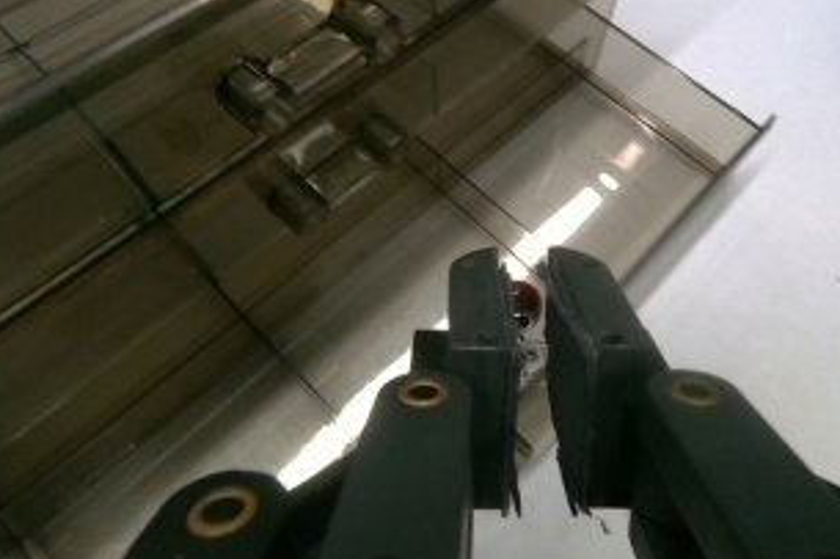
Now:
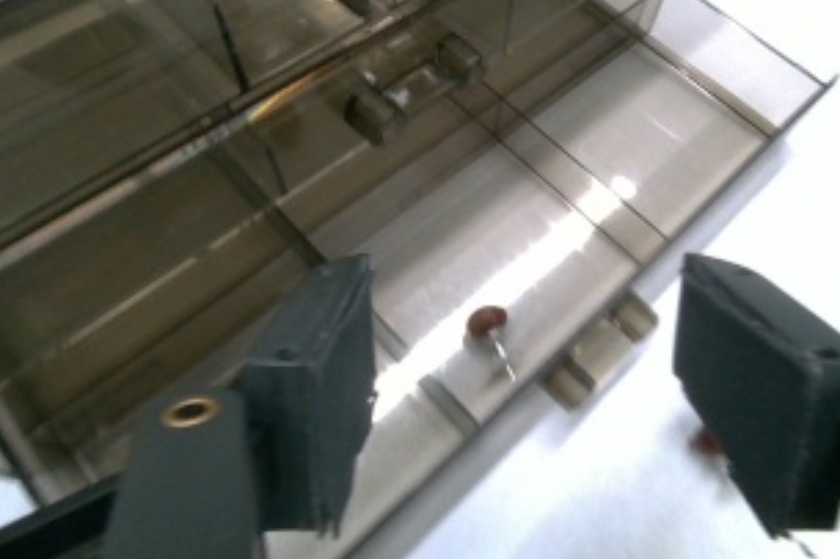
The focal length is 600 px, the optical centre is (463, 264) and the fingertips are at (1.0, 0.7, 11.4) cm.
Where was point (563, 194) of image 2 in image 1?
[503, 244]
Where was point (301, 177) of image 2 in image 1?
[233, 261]
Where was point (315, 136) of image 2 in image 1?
[239, 227]
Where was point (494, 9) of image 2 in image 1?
[418, 82]
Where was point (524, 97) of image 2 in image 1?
[465, 149]
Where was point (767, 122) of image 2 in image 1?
[712, 159]
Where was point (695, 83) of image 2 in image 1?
[640, 122]
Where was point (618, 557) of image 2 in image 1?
out of view
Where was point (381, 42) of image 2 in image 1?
[298, 135]
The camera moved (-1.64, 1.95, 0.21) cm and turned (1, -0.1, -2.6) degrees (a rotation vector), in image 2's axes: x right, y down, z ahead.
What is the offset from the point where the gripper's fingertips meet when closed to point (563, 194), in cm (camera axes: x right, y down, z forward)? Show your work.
In image 1: (503, 244)
Lens distortion: small
Without the rotation = (503, 244) rotated by (-1, 0.1, 2.6) degrees = (505, 256)
Parallax in y = 256 − 194 = 62 px
Pixels from centre = 256 − 264 = -8 px
Depth = (focal length × move down − pixels from centre × move ahead) / parallax = (600 × 1.95 − (-8) × 0.21) / 62 = (1170 − (-1.68)) / 62 = 1171.68 / 62 = 18.9 cm
Right of the camera = (x − centre x) × depth / focal length = (563 − 463) × 18.9 / 600 = 3.1 cm
Down from the camera = (y − centre y) × depth / focal length = (194 − 264) × 18.9 / 600 = -2.2 cm
Offset = (right, down, depth) − fingertips = (3.1, -2.2, 18.9) − (1.0, 0.7, 11.4) = (2.1, -2.9, 7.5) cm
Between the fingers? no
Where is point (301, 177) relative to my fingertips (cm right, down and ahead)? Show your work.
In image 1: (233, 261)
Lens distortion: small
Without the rotation = (233, 261) rotated by (-1, 0.1, 2.6) degrees = (234, 261)
Parallax in y = 261 − 177 = 84 px
Pixels from centre = 261 − 264 = -3 px
Depth = (focal length × move down − pixels from centre × move ahead) / parallax = (600 × 1.95 − (-3) × 0.21) / 84 = (1170 − (-0.63)) / 84 = 1170.63 / 84 = 13.9 cm
Right of the camera = (x − centre x) × depth / focal length = (301 − 463) × 13.9 / 600 = -3.8 cm
Down from the camera = (y − centre y) × depth / focal length = (177 − 264) × 13.9 / 600 = -2.0 cm
Offset = (right, down, depth) − fingertips = (-3.8, -2.0, 13.9) − (1.0, 0.7, 11.4) = (-4.8, -2.7, 2.5) cm
Between the fingers? no
